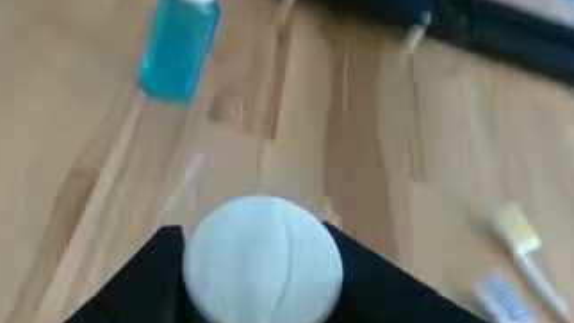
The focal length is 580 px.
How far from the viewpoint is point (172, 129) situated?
0.329 meters

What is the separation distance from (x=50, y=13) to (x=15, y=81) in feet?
0.230

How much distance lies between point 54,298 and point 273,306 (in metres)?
0.188

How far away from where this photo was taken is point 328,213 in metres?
0.330

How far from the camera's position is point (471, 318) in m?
0.073

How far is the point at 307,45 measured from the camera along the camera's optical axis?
434mm

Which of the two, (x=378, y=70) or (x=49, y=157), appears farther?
(x=378, y=70)

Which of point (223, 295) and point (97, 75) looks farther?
point (97, 75)

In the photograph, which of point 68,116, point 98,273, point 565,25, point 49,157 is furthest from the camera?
point 565,25

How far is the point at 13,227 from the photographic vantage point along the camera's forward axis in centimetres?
25.2

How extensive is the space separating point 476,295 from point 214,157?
6.26 inches

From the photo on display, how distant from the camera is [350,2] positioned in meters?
0.467

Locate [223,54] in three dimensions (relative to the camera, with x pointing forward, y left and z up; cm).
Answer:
(39.2, 4.4, 7.3)

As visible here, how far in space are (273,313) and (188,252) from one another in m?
0.016

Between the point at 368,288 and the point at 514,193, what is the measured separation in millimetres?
345

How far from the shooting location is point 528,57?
0.509m

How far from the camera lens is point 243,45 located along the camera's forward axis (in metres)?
0.407

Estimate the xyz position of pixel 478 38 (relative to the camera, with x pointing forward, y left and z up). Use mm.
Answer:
(501, -155, 102)

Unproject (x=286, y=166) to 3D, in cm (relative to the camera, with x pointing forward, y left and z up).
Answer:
(34.3, 0.2, -0.3)

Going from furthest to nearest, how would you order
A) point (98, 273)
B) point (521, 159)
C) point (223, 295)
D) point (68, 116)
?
point (521, 159), point (68, 116), point (98, 273), point (223, 295)

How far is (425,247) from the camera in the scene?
339mm

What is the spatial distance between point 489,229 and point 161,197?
0.653 ft

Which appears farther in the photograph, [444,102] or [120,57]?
[444,102]
